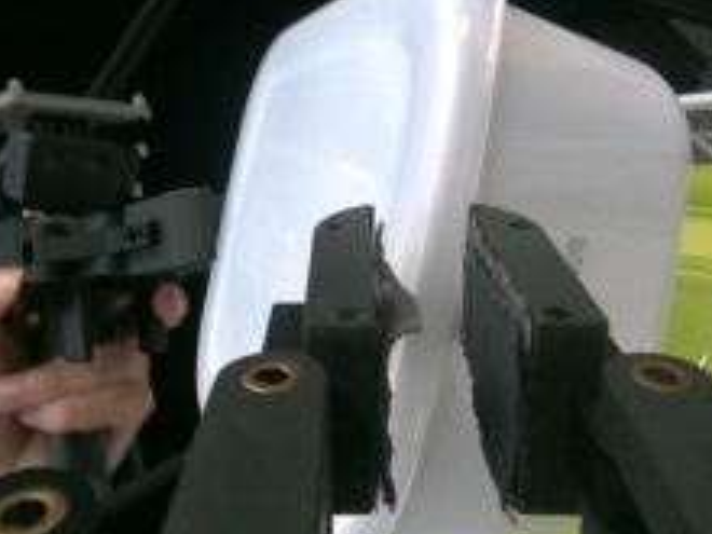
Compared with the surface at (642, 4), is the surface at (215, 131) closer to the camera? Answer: Yes.
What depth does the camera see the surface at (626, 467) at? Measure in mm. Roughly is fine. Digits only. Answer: 63
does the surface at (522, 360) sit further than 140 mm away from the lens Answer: No.
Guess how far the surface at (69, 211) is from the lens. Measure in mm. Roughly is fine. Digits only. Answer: 294
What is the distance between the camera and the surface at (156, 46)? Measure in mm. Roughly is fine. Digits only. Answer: 1111
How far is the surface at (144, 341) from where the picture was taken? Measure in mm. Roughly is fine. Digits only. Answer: 276
